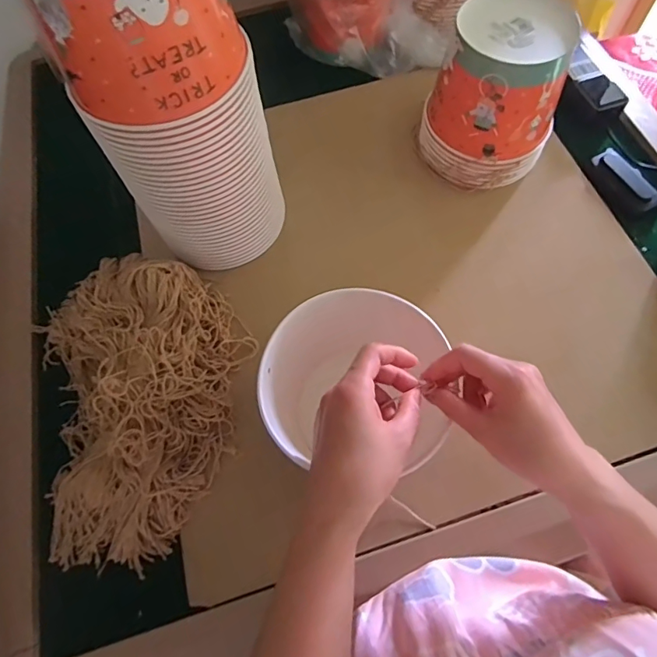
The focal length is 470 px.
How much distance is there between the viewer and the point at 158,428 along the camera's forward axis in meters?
0.49

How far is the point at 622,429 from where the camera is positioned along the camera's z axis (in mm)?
523

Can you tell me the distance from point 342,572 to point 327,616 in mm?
25

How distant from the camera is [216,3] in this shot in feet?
1.11

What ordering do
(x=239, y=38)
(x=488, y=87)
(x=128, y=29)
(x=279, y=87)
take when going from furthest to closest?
(x=279, y=87) > (x=488, y=87) > (x=239, y=38) > (x=128, y=29)

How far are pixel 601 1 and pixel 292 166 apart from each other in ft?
2.81

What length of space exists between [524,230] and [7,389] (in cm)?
65.4

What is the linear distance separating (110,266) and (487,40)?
0.49 meters

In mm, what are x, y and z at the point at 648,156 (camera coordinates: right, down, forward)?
(444, -242, 626)

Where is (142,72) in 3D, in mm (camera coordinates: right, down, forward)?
(-139, -193, 333)

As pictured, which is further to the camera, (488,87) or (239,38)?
(488,87)

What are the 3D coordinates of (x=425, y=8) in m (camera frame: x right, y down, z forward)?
(0.151, -0.502, 0.676)

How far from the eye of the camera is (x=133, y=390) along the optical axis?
0.48 metres

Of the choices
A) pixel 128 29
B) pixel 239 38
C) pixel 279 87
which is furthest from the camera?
pixel 279 87

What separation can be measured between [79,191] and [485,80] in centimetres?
54.2

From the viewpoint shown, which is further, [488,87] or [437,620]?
[488,87]

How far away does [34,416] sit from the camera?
549 millimetres

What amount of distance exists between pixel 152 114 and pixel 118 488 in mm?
350

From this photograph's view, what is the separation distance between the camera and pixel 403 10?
671 millimetres

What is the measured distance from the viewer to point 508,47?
0.47 meters

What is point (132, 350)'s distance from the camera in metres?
0.51

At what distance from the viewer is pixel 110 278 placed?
536 millimetres

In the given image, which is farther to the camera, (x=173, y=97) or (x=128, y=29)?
(x=173, y=97)
